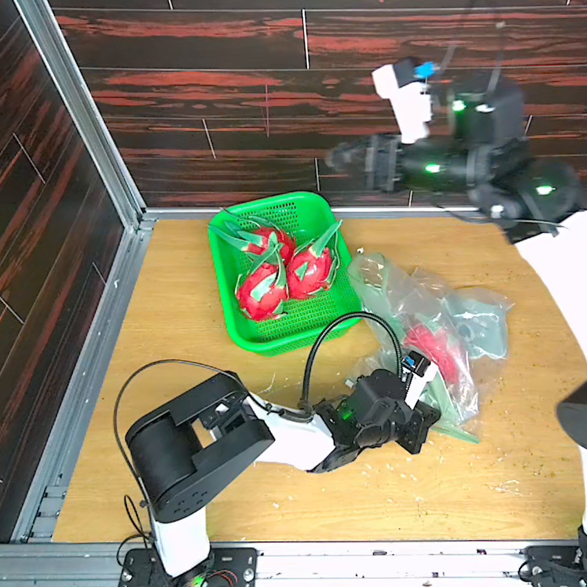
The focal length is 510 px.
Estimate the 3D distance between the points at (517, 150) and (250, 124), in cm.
69.3
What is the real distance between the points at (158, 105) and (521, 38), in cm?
71.3
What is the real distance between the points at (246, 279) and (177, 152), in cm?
36.7
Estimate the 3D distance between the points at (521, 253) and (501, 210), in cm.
6.2
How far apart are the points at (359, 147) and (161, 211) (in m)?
0.838
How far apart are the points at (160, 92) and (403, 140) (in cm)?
64.9
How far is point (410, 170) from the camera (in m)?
0.603
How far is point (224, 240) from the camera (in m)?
1.065
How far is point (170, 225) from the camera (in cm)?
122.8
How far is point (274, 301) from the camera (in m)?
0.965
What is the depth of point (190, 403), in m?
0.508
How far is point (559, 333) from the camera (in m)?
1.021
